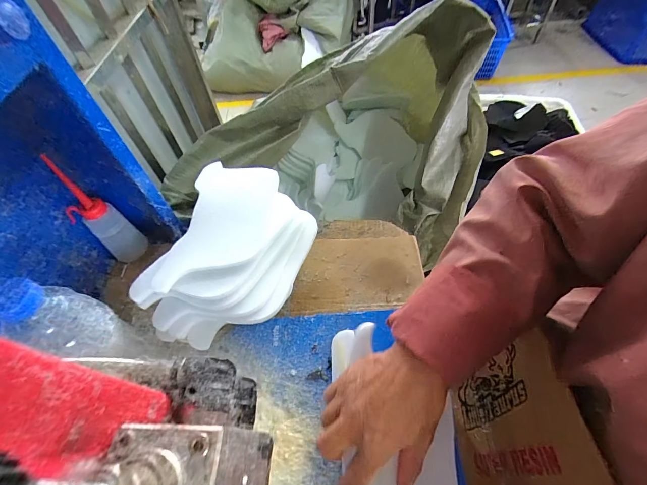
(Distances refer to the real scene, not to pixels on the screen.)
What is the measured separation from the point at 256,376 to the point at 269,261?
144 mm

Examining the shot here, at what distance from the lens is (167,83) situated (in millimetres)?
762

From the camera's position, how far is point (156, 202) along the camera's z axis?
47.3 centimetres

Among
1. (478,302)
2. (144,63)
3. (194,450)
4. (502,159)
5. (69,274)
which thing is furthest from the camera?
(502,159)

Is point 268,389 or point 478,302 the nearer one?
point 478,302

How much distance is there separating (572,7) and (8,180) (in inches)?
113.78

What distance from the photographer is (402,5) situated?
85.24 inches

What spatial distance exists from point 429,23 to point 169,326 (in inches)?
30.54

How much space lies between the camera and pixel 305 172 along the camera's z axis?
90.6cm

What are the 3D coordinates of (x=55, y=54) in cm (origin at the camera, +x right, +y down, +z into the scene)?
(-25.7, -18.0, 31.4)

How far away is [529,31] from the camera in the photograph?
2.10 metres

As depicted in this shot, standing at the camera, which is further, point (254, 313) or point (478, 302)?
point (254, 313)

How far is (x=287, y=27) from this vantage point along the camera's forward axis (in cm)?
175.4

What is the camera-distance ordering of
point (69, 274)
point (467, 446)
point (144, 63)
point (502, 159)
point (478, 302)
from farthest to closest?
point (502, 159) → point (144, 63) → point (69, 274) → point (467, 446) → point (478, 302)

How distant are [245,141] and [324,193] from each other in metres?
0.25

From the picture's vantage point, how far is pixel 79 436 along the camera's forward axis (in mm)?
91

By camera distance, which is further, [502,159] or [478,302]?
[502,159]

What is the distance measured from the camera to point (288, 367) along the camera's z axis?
16.36 inches

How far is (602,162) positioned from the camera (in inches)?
10.38

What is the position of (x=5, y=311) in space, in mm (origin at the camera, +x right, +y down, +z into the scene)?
(-287, 63, 295)

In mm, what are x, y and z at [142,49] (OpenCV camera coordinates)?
(-374, -399, 675)

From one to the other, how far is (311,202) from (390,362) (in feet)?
2.03

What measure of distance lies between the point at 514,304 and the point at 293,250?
26.5 centimetres
